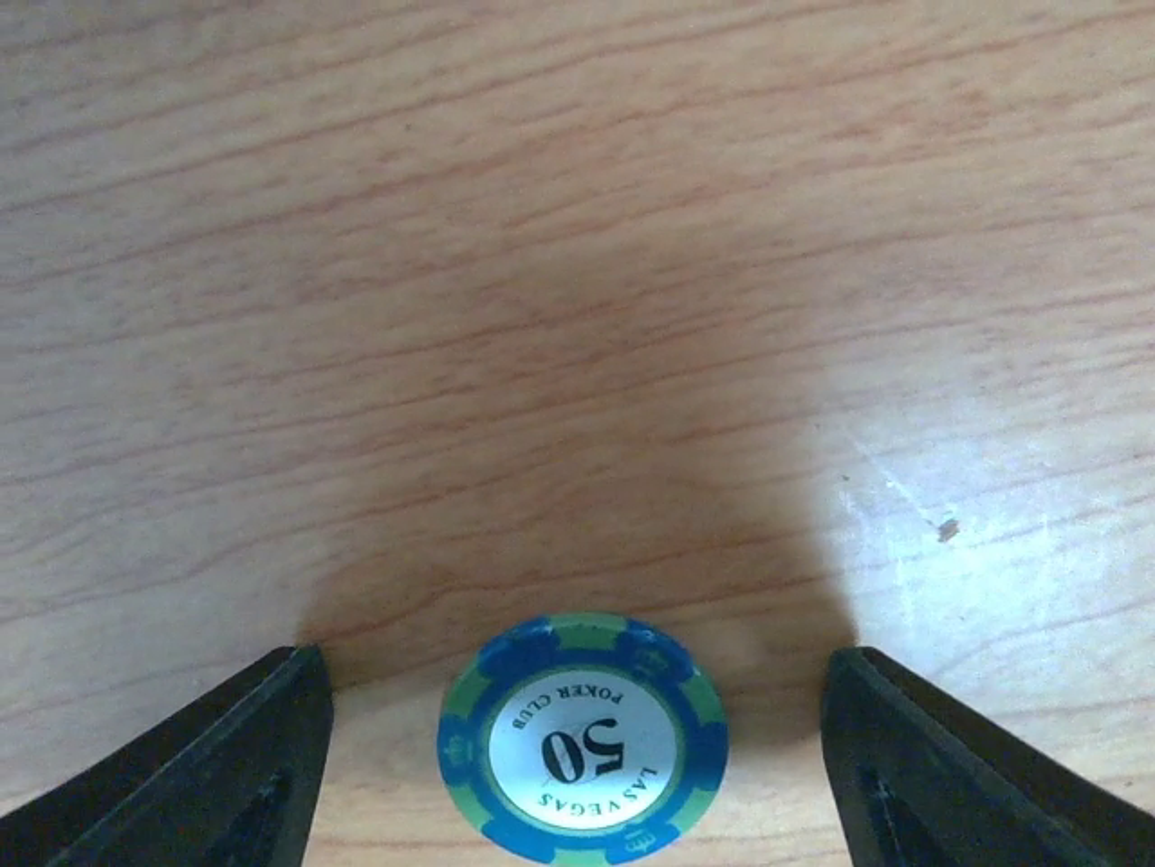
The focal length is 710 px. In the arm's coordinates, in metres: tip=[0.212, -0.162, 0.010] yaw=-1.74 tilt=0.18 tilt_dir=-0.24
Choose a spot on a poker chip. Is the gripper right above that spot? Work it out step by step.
Poker chip: at (583, 736)
Spot straight below the gripper: (575, 691)
Offset right in the image ≈ 0.001 m
Offset up in the image ≈ -0.006 m
Image right, in the arm's axes = (cos(yaw), sin(yaw)) = (cos(-1.74), sin(-1.74)) = (-0.168, -0.986)
Image up, in the arm's axes = (-sin(yaw), cos(yaw)) = (0.986, -0.168)
Move = offset right × image right + offset up × image up = 0.001 × (-0.168, -0.986) + (-0.006) × (0.986, -0.168) = (-0.006, 0.000) m
New position = tip + move = (0.212, -0.162) + (-0.006, 0.000) = (0.206, -0.162) m
Distance to move = √((-0.006)² + 0.000²) = 0.006 m
Lined up (within 0.02 m)? 0.006 < 0.02, so yes
